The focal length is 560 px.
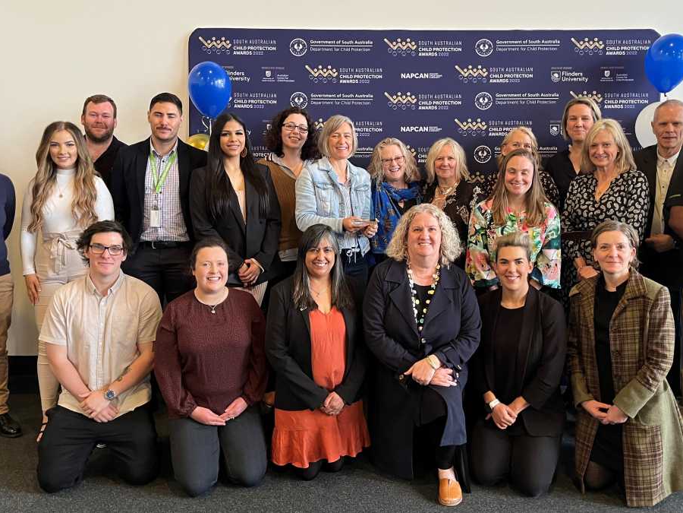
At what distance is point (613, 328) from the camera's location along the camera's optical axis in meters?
2.59

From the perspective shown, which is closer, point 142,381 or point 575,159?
point 142,381

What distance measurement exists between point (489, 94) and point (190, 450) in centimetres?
309

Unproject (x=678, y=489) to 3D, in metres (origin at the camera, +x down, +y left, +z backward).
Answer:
(1.06, -1.54, -2.54)

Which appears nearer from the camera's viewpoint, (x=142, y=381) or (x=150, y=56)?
(x=142, y=381)

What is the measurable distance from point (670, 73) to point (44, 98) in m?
4.32

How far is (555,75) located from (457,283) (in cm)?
216

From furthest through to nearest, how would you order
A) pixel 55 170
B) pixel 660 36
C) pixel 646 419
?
pixel 660 36
pixel 55 170
pixel 646 419

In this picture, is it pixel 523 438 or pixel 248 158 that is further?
pixel 248 158

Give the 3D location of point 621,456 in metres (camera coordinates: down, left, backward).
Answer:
(0.92, -1.29, -2.57)

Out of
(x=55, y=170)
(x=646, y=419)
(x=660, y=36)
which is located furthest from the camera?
(x=660, y=36)

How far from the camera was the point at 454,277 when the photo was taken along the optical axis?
2796 mm

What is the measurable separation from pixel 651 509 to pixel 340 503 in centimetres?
138

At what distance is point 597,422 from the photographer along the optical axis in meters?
2.63

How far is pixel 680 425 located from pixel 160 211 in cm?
287

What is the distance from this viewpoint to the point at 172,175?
10.7 ft

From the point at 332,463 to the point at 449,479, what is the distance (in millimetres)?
578

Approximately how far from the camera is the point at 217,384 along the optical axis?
8.98 ft

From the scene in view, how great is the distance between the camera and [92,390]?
2.76m

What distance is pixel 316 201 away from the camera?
3.18m

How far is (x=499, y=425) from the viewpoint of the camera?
105 inches

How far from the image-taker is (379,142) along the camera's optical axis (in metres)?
4.12

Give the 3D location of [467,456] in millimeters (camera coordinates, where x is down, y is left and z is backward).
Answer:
(966, -609, -2715)
